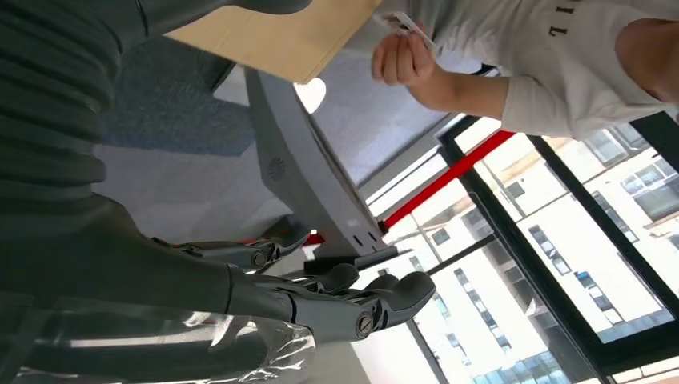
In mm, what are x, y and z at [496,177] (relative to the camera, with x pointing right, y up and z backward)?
(1658, 205, -3614)

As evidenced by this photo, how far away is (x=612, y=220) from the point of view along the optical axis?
119.35 inches

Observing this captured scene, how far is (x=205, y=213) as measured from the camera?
269.8cm

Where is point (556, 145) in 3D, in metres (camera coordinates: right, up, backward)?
(2.099, 0.495, -3.286)

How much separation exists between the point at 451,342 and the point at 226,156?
333.5 centimetres

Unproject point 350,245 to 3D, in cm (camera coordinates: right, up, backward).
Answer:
(4.2, -17.0, -121.1)

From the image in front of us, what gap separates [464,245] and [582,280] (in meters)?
1.138

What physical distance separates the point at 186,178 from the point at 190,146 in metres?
0.336

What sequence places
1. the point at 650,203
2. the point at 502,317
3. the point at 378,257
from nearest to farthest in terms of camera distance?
1. the point at 378,257
2. the point at 650,203
3. the point at 502,317

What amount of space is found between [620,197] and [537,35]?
3.164 metres

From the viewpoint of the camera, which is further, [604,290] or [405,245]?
[405,245]

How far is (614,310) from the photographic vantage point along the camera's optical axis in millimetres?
3016

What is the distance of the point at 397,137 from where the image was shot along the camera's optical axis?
10.823ft

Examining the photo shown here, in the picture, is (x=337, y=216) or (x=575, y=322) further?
(x=575, y=322)

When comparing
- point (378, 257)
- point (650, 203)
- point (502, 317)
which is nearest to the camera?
point (378, 257)

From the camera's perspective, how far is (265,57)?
0.522 m

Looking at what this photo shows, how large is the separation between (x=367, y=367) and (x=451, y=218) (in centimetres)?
186.9

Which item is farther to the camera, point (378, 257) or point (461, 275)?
point (461, 275)

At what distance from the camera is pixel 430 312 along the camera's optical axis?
161.71 inches

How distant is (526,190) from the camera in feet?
11.311

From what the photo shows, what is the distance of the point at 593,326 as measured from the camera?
310.1cm

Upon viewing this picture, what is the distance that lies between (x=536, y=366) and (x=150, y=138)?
13.170ft

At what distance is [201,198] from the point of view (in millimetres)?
2448
